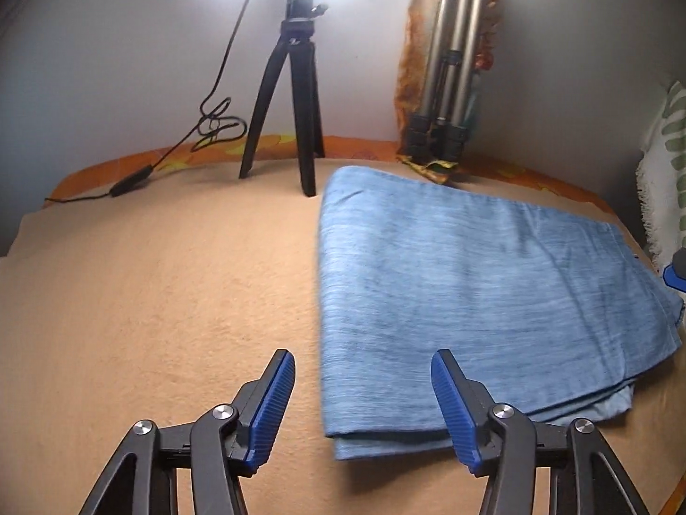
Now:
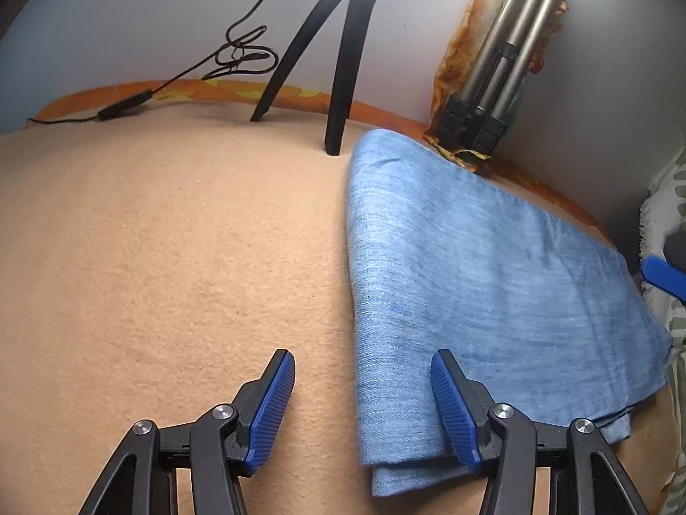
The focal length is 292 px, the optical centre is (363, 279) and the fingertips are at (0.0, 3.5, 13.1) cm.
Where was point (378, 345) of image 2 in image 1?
[332, 349]
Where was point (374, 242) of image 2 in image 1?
[333, 272]
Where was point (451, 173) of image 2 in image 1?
[416, 190]
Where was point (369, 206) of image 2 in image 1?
[331, 242]
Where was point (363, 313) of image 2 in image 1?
[323, 327]
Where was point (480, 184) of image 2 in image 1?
[447, 193]
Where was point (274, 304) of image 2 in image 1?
[269, 329]
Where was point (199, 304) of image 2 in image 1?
[214, 336]
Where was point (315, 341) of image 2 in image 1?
[301, 353]
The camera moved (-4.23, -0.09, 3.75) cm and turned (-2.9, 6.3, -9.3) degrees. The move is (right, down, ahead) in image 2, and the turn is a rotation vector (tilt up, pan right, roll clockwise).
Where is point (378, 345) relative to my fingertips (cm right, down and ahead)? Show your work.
Match in image 1: (332, 349)
Lens distortion: small
Corrected for the turn = (332, 349) rotated by (2.9, -6.3, 9.3) degrees = (290, 326)
Disparity in x = 290 - 378 = -88 px
Pixels from centre = 290 - 363 = -73 px
Depth = (focal length × move right - pixels from centre × move ahead) / disparity = (292 × (-4.23) - (-73) × 3.75) / (-88) = (-1235.16 - (-273.75)) / (-88) = -961.41 / (-88) = 10.9 cm
Right of the camera = (x - centre x) × depth / focal length = (378 - 363) × 10.9 / 292 = 0.6 cm
Down from the camera = (y - centre y) × depth / focal length = (345 - 279) × 10.9 / 292 = 2.5 cm
Offset = (right, down, depth) - fingertips = (0.6, 2.5, 10.9) - (0.0, 3.5, 13.1) = (0.6, -1.0, -2.2) cm
Between the fingers? maybe
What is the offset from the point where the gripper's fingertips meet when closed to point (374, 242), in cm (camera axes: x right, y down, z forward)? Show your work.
Match in image 1: (333, 272)
Lens distortion: small
Corrected for the turn = (333, 272) rotated by (2.9, -6.3, 9.3) degrees = (303, 249)
Disparity in x = 303 - 374 = -71 px
Pixels from centre = 303 - 363 = -60 px
Depth = (focal length × move right - pixels from centre × move ahead) / disparity = (292 × (-4.23) - (-60) × 3.75) / (-71) = (-1235.16 - (-225)) / (-71) = -1010.16 / (-71) = 14.2 cm
Right of the camera = (x - centre x) × depth / focal length = (374 - 363) × 14.2 / 292 = 0.5 cm
Down from the camera = (y - centre y) × depth / focal length = (242 - 279) × 14.2 / 292 = -1.8 cm
Offset = (right, down, depth) - fingertips = (0.5, -1.8, 14.2) - (0.0, 3.5, 13.1) = (0.5, -5.3, 1.1) cm
Between the fingers? no
